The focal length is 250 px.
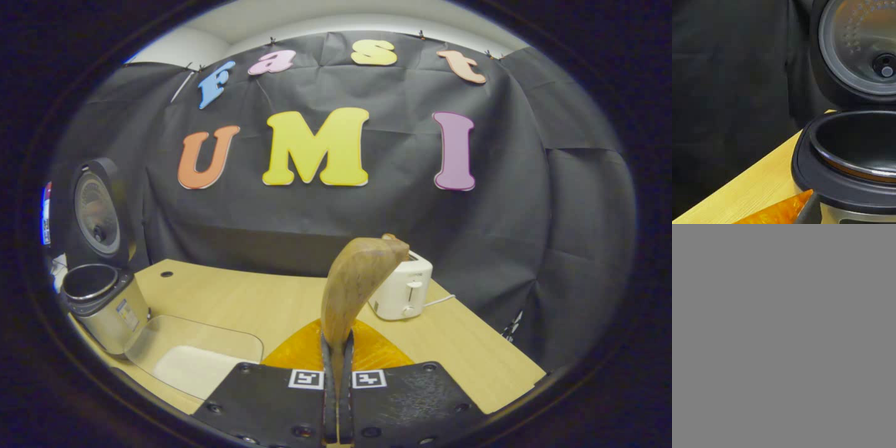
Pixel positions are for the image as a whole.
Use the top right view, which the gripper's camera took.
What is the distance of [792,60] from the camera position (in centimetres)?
87.7

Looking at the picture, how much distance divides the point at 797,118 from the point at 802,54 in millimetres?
265

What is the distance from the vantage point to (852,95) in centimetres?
31.9

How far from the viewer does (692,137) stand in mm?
855

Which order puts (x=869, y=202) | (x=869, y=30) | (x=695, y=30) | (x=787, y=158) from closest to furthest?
(x=869, y=202), (x=869, y=30), (x=787, y=158), (x=695, y=30)

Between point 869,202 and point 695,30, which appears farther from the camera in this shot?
point 695,30

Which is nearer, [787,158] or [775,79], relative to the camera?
[787,158]

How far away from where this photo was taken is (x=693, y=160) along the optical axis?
87.2cm

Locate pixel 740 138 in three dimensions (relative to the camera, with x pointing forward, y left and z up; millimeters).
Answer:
(901, 167, -111)

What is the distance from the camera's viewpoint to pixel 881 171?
6.68 inches

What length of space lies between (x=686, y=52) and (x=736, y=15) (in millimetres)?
224

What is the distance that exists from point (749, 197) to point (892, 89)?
294mm

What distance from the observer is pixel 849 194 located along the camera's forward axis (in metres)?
0.166

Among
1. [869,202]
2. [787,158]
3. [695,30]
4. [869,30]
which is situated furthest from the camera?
[695,30]

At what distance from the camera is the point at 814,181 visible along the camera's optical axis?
0.621 feet

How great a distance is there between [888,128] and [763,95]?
625 millimetres

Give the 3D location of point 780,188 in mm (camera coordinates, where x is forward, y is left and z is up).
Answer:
(403, 13, -146)

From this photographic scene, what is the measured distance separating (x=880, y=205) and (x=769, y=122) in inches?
30.67

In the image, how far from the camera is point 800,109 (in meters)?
0.906

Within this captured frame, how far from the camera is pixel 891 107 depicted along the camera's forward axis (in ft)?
1.024

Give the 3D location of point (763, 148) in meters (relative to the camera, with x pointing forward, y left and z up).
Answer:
(0.933, 0.085, -0.153)

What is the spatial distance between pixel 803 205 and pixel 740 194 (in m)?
0.291

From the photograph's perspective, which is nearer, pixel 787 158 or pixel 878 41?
pixel 878 41
